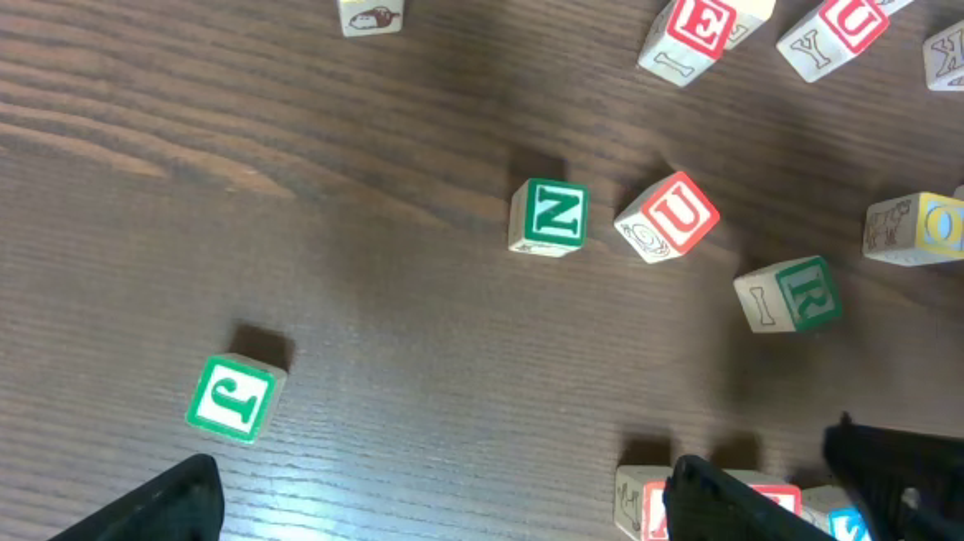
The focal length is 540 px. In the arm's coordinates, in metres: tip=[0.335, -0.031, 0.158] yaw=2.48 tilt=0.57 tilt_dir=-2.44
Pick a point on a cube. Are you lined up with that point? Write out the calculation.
Cube: pixel (786, 294)
Spot straight below the gripper: (391, 400)
Error right in the image ~ 0.185 m
Error up in the image ~ 0.053 m
Image right, in the arm's axes = (cos(yaw), sin(yaw)) = (cos(2.48), sin(2.48)) = (-0.789, 0.614)
Image up, in the arm's axes = (-sin(yaw), cos(yaw)) = (-0.614, -0.789)
Move = error right * image right + error up * image up = 0.185 * (-0.789, 0.614) + 0.053 * (-0.614, -0.789) = (-0.179, 0.072) m
Goal = tip + move = (0.335, -0.031) + (-0.179, 0.072) = (0.156, 0.041) m
Length of the move = sqrt((-0.179)**2 + 0.072**2) = 0.193 m
Lined up (within 0.02 m)? 0.193 >= 0.02, so no
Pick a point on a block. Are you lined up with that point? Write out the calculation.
Block: pixel (669, 220)
Spot straight below the gripper: (391, 400)
Error right in the image ~ 0.125 m
Error up in the image ~ 0.086 m
Image right, in the arm's axes = (cos(yaw), sin(yaw)) = (cos(2.48), sin(2.48)) = (-0.789, 0.614)
Image up, in the arm's axes = (-sin(yaw), cos(yaw)) = (-0.614, -0.789)
Move = error right * image right + error up * image up = 0.125 * (-0.789, 0.614) + 0.086 * (-0.614, -0.789) = (-0.151, 0.009) m
Goal = tip + move = (0.335, -0.031) + (-0.151, 0.009) = (0.184, -0.022) m
Length of the move = sqrt((-0.151)**2 + 0.009**2) = 0.151 m
Lined up (within 0.02 m)? 0.151 >= 0.02, so no
